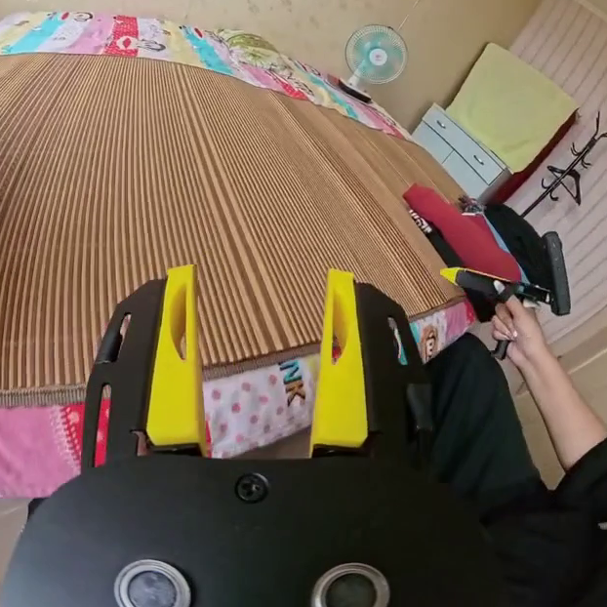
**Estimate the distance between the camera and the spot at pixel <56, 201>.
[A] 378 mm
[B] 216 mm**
B

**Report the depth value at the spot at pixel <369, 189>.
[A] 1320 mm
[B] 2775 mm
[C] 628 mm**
C

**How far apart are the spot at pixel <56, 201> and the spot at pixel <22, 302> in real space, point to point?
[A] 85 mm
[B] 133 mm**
B

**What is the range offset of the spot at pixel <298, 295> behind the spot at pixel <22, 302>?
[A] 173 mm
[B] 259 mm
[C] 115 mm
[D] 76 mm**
A

